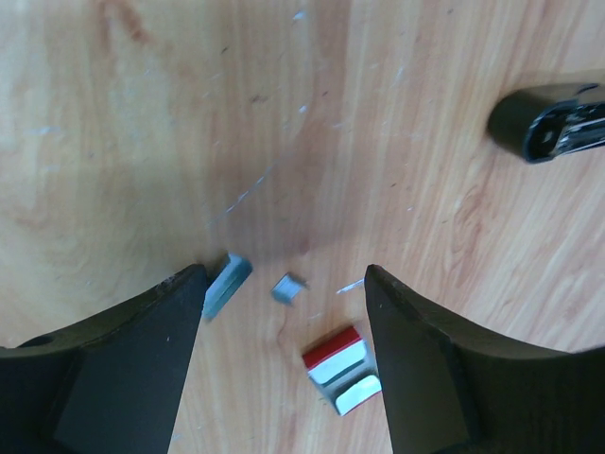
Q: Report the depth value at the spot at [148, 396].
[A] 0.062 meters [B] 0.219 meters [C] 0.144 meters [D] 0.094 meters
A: D
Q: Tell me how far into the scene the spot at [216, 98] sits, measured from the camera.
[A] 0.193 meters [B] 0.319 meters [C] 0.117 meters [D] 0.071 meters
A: C
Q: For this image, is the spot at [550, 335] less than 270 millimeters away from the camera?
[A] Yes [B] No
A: B
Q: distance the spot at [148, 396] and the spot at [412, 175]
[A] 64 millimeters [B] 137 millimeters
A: B
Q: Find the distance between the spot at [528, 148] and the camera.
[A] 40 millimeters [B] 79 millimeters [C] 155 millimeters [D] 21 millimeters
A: C
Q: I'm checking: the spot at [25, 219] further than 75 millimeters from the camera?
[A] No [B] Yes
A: B
